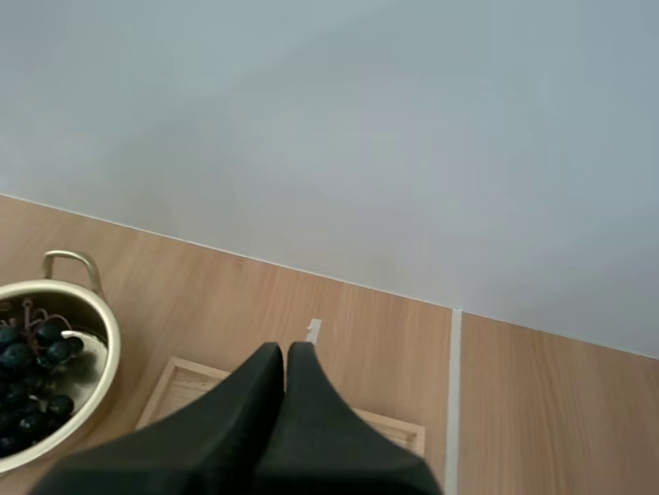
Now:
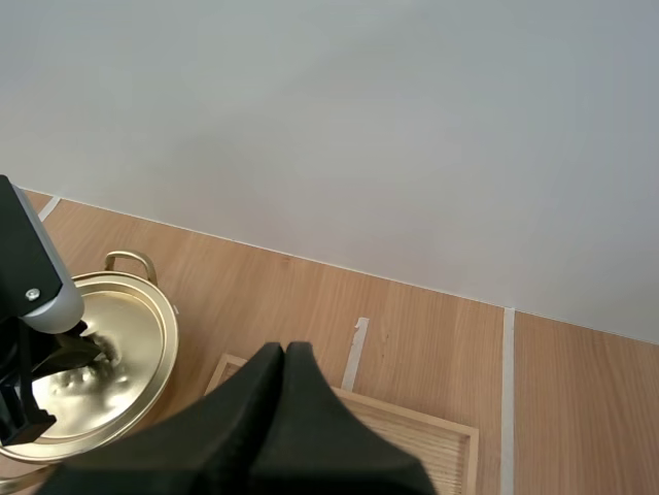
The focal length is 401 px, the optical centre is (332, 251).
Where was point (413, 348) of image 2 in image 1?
[364, 348]
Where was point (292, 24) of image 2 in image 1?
[242, 24]
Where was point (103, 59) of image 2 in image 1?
[41, 47]
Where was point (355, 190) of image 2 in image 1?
[307, 192]
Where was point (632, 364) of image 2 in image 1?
[567, 361]
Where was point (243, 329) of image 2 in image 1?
[193, 332]
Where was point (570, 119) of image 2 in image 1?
[508, 130]
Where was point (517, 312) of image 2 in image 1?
[464, 313]
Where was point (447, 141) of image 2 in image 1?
[395, 147]
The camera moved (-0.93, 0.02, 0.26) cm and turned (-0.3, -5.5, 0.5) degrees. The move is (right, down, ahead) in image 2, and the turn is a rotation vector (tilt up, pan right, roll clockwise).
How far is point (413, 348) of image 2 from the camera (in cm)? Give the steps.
Same point in image 1: (364, 348)
Lens distortion: small
With the camera's turn undone = (364, 348) rotated by (0.3, 5.5, -0.5) degrees = (404, 347)
Disparity in x = 404 - 413 = -9 px, too small to triangulate
Depth by eye ≈ 44.1 cm
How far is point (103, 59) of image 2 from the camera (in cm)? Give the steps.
Same point in image 1: (41, 47)
Lens distortion: small
With the camera's turn undone = (41, 47) rotated by (0.3, 5.5, -0.5) degrees = (94, 59)
Disparity in x = 94 - 103 = -9 px, too small to triangulate
Depth by eye ≈ 33.3 cm
